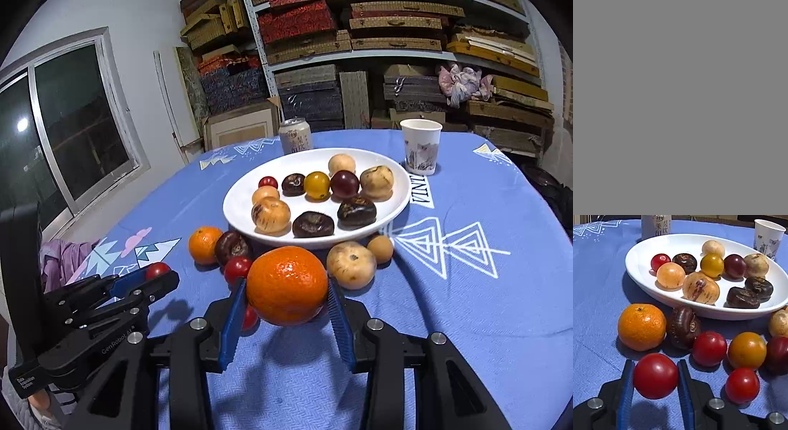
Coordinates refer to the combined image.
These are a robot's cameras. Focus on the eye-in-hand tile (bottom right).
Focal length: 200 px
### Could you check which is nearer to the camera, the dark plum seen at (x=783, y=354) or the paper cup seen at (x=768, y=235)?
dark plum

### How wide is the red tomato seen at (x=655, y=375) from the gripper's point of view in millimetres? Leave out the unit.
27

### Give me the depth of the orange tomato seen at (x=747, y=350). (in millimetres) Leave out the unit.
160

